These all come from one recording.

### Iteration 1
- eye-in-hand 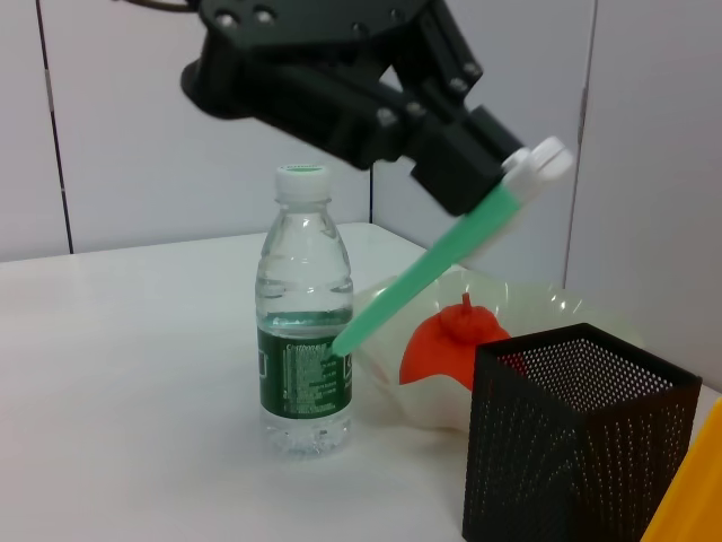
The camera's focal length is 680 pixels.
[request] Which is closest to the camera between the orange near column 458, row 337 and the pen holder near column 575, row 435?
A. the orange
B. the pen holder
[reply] B
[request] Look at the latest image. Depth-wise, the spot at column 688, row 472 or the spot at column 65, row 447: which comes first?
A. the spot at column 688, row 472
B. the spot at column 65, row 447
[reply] A
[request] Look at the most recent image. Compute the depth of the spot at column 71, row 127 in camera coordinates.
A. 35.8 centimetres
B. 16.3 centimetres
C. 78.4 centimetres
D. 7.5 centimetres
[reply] C

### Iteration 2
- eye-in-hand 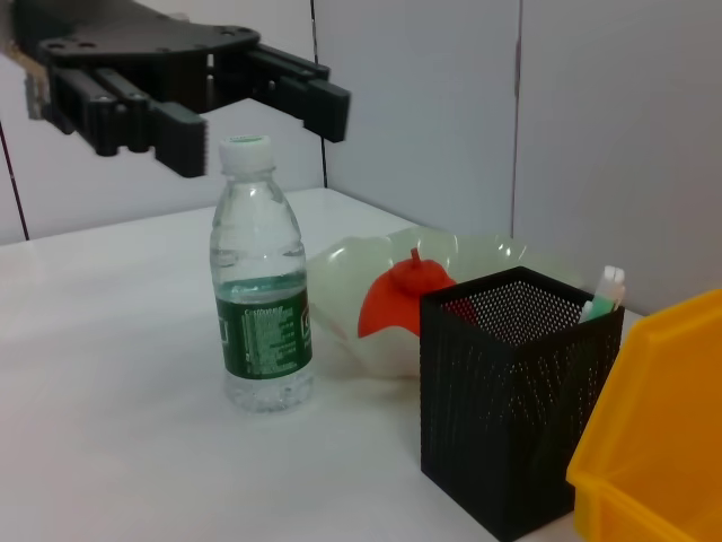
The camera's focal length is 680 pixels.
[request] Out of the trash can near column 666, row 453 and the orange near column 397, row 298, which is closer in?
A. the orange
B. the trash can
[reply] B
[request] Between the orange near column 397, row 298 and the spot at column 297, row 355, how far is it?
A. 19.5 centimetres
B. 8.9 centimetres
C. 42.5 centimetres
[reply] B
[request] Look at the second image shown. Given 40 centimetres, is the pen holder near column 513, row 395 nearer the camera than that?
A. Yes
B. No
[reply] A
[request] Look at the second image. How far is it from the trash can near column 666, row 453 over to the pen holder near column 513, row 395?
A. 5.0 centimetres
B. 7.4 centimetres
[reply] B
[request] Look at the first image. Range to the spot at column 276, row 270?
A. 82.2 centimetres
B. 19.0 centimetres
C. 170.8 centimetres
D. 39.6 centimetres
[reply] D
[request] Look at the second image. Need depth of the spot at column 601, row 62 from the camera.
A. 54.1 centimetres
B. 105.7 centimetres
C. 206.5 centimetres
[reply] A
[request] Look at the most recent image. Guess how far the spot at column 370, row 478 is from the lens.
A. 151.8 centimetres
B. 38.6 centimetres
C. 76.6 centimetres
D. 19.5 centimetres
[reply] B
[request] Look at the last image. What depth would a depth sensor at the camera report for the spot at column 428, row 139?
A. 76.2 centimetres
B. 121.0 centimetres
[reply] A
